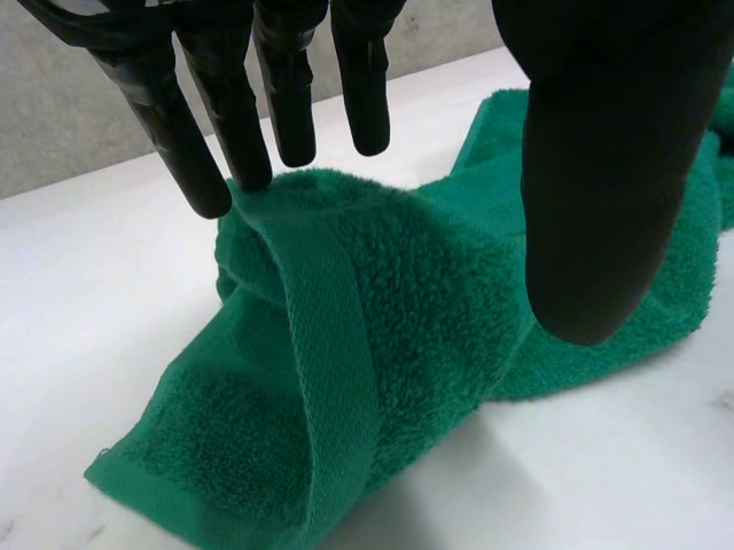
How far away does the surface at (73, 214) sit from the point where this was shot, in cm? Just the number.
47.9
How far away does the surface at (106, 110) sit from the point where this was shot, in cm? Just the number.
60.3
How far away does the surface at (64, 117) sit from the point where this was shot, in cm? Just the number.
58.8
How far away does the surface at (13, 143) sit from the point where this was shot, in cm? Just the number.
58.0
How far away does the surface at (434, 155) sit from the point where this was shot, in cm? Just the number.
41.3
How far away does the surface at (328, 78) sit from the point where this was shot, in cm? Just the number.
69.6
